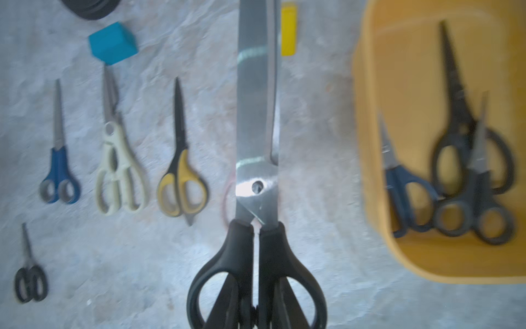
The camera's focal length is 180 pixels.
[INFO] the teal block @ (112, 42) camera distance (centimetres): 24.0
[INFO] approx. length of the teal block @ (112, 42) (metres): 0.056
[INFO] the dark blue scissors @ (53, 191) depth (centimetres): 28.8
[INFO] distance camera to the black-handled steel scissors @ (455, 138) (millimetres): 187
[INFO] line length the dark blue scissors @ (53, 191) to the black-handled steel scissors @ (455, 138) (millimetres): 534
